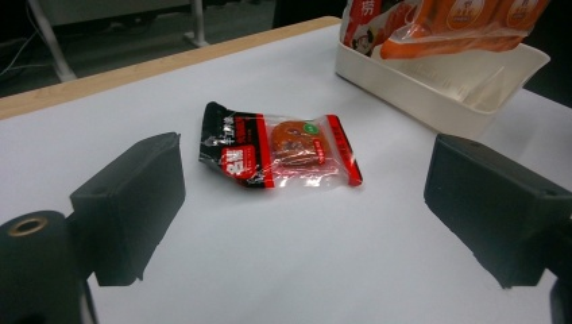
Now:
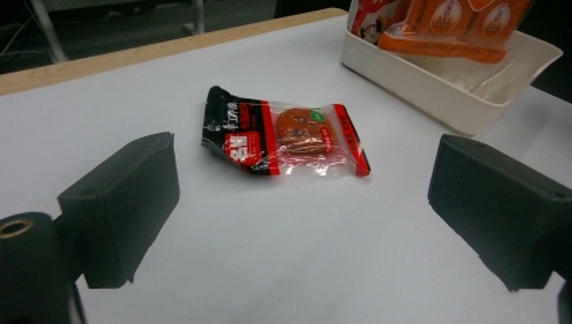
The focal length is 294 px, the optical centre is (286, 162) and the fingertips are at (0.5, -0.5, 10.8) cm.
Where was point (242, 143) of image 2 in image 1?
[238, 157]
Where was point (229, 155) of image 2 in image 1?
[225, 169]
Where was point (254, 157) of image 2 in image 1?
[249, 170]
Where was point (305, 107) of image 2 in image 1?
[299, 119]
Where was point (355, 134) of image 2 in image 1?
[348, 144]
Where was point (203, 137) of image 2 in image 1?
[200, 152]
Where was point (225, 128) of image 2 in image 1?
[222, 143]
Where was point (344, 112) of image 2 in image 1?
[337, 123]
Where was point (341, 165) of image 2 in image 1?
[334, 176]
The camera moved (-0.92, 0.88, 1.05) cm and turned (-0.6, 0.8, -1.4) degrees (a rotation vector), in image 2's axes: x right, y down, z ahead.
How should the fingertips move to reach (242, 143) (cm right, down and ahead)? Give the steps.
Match in image 1: (238, 157)
Lens distortion: small
Corrected for the turn = (238, 157) rotated by (0.6, -0.8, 1.4) degrees = (234, 153)
Disparity in y = 153 - 143 = 10 px
Pixels from centre = 153 - 162 = -9 px
Depth = (focal length * move down - pixels from centre * move ahead) / disparity = (294 * 0.88 - (-9) * 1.05) / 10 = (258.72 - (-9.45)) / 10 = 268.17 / 10 = 26.8 cm
Right of the camera = (x - centre x) * depth / focal length = (242 - 286) * 26.8 / 294 = -4.0 cm
Down from the camera = (y - centre y) * depth / focal length = (143 - 162) * 26.8 / 294 = -1.7 cm
Offset = (right, down, depth) - fingertips = (-4.0, -1.7, 26.8) - (0.5, -0.5, 10.8) = (-4.5, -1.2, 16.0) cm
Between the fingers? no
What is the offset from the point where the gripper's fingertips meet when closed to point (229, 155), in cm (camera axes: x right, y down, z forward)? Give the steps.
Match in image 1: (225, 169)
Lens distortion: small
Corrected for the turn = (225, 169) rotated by (0.6, -0.8, 1.4) degrees = (221, 164)
Disparity in y = 164 - 155 = 9 px, too small to triangulate
Depth by eye ~ 26.0 cm
Right of the camera = (x - centre x) * depth / focal length = (229 - 286) * 26.0 / 294 = -5.0 cm
Down from the camera = (y - centre y) * depth / focal length = (155 - 162) * 26.0 / 294 = -0.6 cm
Offset = (right, down, depth) - fingertips = (-5.0, -0.6, 26.0) - (0.5, -0.5, 10.8) = (-5.5, -0.1, 15.2) cm
Between the fingers? no
